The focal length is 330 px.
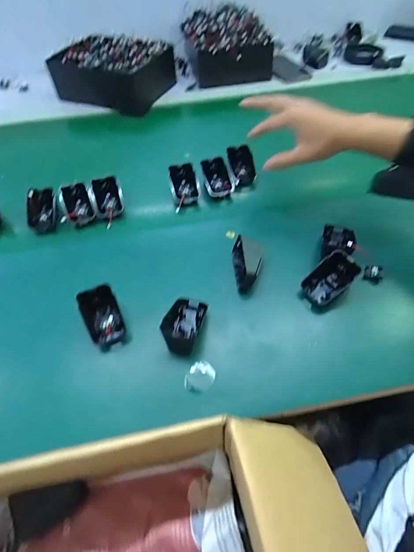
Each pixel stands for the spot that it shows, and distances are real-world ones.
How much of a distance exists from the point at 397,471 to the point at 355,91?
85.4cm

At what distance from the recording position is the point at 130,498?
351 mm

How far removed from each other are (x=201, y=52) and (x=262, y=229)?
536 mm

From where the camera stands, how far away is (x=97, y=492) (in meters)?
0.351

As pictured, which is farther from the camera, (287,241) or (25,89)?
(25,89)

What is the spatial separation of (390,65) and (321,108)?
619 millimetres

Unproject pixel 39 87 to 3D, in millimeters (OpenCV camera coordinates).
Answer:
(-424, -476, 836)

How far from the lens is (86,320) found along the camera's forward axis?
398mm

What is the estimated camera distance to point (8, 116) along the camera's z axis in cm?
82.9

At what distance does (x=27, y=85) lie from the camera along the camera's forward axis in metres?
0.842

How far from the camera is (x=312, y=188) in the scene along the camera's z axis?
1.619 feet

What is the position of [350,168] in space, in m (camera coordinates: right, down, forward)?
(0.198, -0.148, 0.455)

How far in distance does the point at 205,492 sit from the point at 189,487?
0.057 feet

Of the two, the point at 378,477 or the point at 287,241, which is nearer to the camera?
the point at 378,477

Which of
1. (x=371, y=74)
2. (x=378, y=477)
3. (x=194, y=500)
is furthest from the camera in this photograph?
(x=371, y=74)

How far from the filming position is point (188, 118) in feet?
2.521

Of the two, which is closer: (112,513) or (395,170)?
(112,513)

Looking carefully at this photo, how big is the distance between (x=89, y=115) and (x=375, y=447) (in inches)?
33.63

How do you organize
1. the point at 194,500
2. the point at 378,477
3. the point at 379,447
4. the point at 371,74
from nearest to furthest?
the point at 194,500 → the point at 378,477 → the point at 379,447 → the point at 371,74

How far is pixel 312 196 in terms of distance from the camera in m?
0.500

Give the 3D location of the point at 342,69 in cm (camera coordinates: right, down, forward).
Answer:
(34.7, -52.8, 84.6)

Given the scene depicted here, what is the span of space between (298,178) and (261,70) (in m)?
0.503

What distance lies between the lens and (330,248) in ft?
1.416
